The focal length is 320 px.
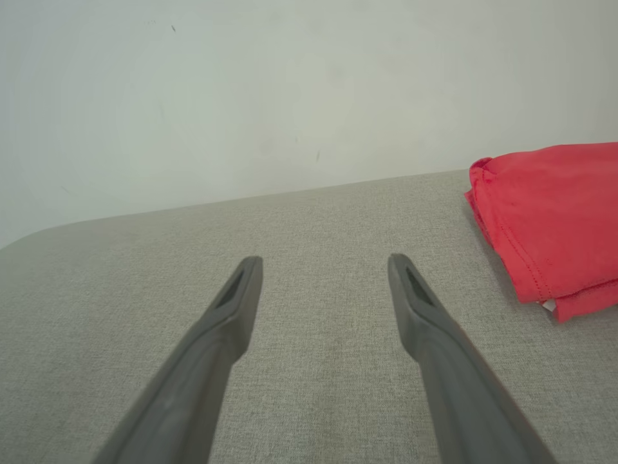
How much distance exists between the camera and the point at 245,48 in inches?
21.00

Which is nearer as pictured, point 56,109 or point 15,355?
point 15,355

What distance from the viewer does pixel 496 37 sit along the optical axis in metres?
0.461

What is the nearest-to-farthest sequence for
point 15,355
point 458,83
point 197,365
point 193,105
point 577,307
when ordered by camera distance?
1. point 197,365
2. point 577,307
3. point 15,355
4. point 458,83
5. point 193,105

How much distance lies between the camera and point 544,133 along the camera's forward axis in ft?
1.667

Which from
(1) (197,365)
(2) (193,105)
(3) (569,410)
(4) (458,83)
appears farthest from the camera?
(2) (193,105)

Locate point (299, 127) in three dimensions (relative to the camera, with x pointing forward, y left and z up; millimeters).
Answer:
(581, 16, 184)

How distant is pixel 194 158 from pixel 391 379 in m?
0.585

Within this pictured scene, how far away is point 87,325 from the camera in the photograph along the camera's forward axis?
287 millimetres

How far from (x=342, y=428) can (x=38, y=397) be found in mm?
227

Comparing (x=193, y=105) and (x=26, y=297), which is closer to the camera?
(x=26, y=297)

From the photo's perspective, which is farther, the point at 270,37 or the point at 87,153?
the point at 87,153

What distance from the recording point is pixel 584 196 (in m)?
0.219

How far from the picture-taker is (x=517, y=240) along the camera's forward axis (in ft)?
0.698

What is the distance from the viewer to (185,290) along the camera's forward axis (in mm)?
297

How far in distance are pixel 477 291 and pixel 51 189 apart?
2.873 feet

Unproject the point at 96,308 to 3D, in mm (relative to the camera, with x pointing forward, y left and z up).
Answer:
(305, 200, -72)

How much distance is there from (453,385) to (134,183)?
2.483 ft

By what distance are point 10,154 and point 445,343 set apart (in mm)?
941

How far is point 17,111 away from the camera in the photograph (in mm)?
657

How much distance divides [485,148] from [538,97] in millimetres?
106

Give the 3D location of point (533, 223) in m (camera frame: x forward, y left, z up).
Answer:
(0.218, -0.165, 0.007)

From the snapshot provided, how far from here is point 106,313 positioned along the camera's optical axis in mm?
296
